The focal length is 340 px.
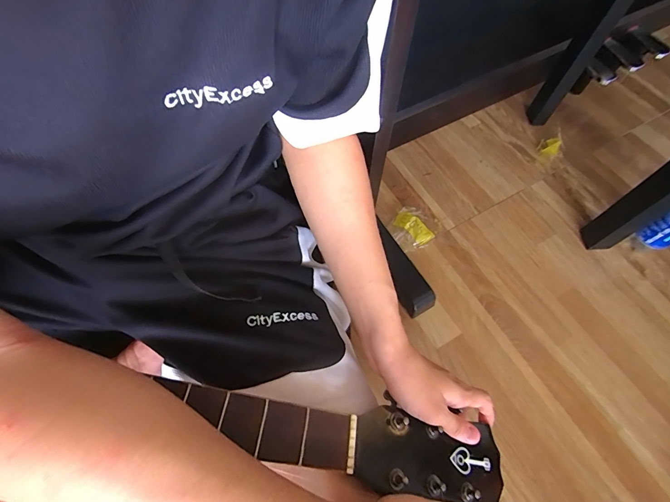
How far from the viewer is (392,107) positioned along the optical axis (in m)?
0.340

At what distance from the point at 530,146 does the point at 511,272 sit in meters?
0.278

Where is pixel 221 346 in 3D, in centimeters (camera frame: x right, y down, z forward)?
(-11.0, 9.3, 33.4)

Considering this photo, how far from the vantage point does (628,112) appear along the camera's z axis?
27.14 inches

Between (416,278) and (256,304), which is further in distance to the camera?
(416,278)

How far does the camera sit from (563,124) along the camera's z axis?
2.294 ft

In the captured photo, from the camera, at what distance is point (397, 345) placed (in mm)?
317

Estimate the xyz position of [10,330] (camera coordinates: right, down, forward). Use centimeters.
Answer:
(-19.4, 4.7, 20.6)

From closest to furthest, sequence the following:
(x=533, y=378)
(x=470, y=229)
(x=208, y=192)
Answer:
(x=208, y=192) → (x=533, y=378) → (x=470, y=229)

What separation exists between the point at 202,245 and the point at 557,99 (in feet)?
2.290

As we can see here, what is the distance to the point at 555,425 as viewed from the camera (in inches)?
17.34

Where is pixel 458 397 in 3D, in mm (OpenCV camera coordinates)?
(117, 139, 326)

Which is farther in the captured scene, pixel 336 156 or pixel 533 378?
pixel 533 378

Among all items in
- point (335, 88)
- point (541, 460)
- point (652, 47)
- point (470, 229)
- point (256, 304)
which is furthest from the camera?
point (652, 47)

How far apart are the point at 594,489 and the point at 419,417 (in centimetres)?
28.1

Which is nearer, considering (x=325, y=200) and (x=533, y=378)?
(x=325, y=200)

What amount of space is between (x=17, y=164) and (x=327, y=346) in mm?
269

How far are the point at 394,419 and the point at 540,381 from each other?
0.265m

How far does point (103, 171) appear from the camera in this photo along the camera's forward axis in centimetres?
21.3

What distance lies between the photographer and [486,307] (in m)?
0.514

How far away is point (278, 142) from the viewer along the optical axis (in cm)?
35.2

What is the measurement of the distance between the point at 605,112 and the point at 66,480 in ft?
3.093

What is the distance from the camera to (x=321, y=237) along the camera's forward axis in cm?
35.5
